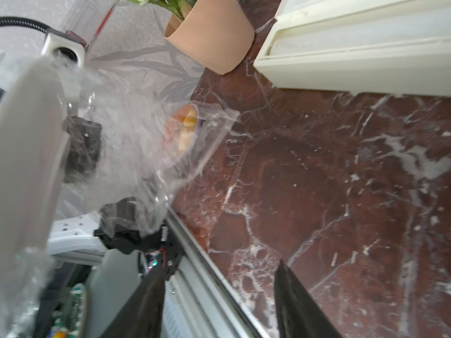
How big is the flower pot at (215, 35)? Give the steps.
Actual size ≈ 17.6 cm
Edges: (193, 7), (244, 56)
Apparent size = √((244 − 193)² + (56 − 7)²) = 71 px
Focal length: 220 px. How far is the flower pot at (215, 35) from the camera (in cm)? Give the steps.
Distance = focal length × actual size / apparent size = 220 × 17.6 / 71 = 54.5 cm
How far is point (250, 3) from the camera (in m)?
0.716
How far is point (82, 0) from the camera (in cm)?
61.6
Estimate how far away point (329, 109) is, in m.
0.347
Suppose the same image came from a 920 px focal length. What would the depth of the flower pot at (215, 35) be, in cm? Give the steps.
Distance = focal length × actual size / apparent size = 920 × 17.6 / 71 = 228.1 cm
